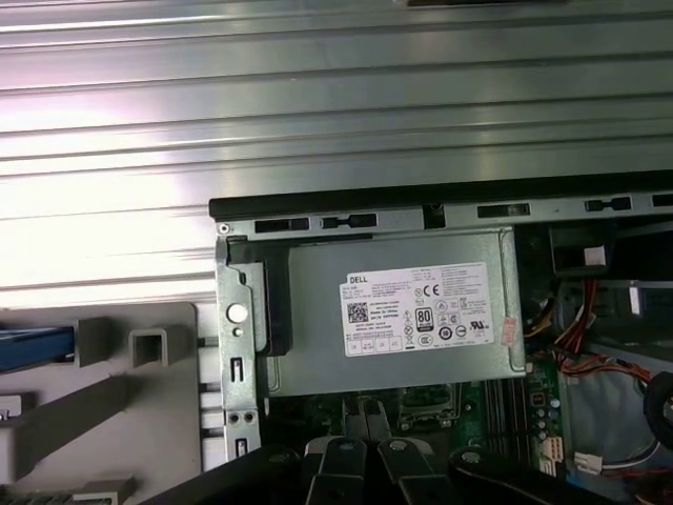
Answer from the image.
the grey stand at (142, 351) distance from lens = 33 cm
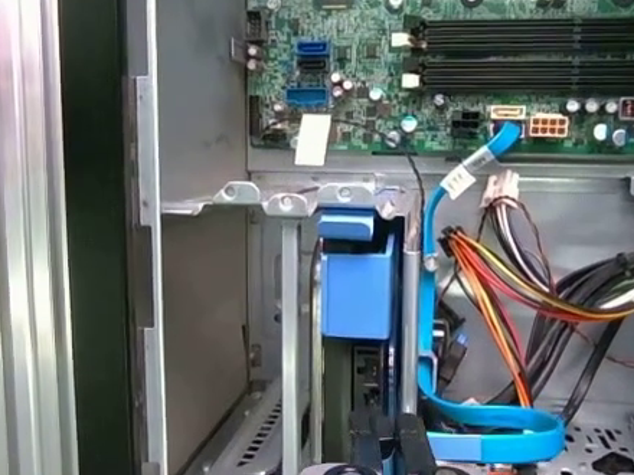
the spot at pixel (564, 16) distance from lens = 28 cm
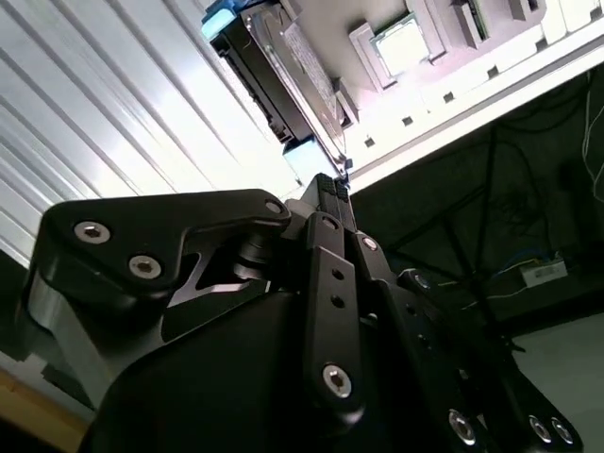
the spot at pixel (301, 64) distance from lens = 22 cm
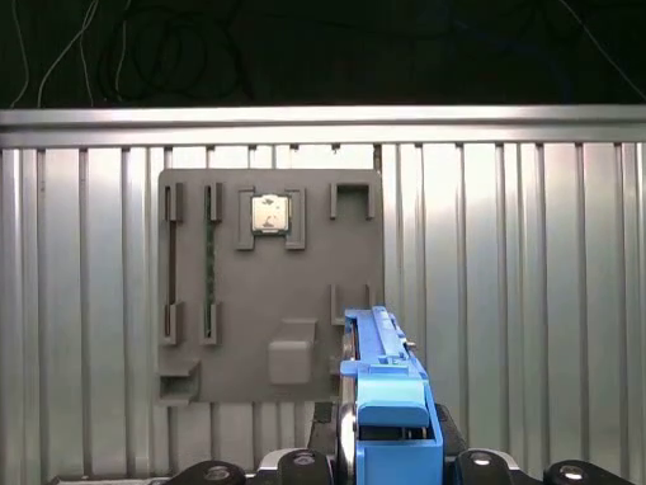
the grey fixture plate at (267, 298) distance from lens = 48 cm
